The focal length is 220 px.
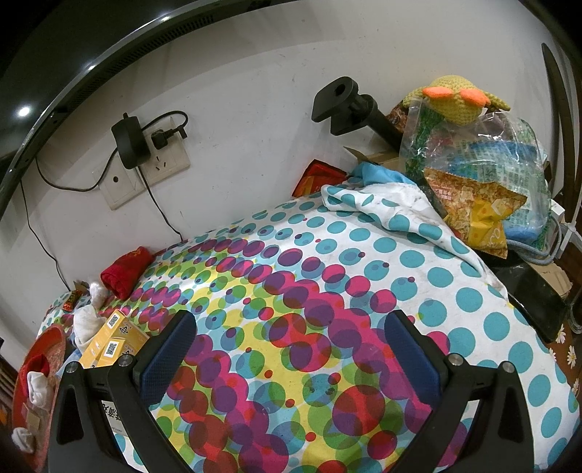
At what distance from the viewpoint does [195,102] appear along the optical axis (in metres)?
0.250

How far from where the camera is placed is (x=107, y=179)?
26.6 cm

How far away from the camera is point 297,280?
0.709 ft

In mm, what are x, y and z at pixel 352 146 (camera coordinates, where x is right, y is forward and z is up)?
(103, 334, 167)

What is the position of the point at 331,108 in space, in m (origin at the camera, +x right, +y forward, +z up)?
(0.050, 0.229, 0.166)

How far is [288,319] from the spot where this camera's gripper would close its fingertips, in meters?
0.058

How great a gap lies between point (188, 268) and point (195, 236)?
89mm

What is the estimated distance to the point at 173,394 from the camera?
143 mm

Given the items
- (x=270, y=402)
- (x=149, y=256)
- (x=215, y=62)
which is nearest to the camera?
(x=270, y=402)

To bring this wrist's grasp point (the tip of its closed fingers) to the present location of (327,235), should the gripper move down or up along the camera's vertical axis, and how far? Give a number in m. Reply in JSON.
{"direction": "up", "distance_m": 0.051}

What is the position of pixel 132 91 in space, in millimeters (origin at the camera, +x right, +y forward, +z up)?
(-235, 208, 233)

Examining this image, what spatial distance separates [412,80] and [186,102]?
1.255 ft

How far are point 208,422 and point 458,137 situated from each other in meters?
0.431

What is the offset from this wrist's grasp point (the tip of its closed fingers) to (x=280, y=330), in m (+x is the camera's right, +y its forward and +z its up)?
(-0.009, 0.046, -0.031)

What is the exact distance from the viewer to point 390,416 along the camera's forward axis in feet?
0.313

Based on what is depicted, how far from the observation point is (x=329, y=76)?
265 mm

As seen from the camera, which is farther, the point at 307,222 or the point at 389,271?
the point at 307,222

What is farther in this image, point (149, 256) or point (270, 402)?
point (149, 256)

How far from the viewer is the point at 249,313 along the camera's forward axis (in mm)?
200

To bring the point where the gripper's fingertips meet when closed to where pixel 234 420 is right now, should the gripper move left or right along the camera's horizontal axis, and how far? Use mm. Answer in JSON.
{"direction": "left", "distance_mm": 40}

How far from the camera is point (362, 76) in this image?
0.881ft

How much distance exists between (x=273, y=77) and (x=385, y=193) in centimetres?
22.6

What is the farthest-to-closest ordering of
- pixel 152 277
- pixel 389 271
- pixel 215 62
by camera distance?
pixel 152 277 → pixel 215 62 → pixel 389 271

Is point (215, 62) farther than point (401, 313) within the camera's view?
Yes

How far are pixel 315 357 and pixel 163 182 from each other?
32.1 centimetres

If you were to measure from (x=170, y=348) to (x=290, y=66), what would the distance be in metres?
0.353

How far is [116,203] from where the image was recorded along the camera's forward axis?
293mm
